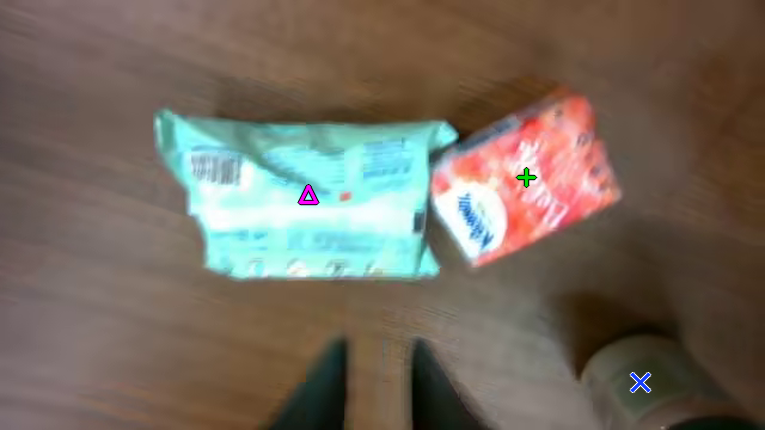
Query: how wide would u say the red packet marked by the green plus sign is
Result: 7.2 centimeters
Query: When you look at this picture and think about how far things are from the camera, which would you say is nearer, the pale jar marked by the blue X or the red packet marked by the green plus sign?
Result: the red packet
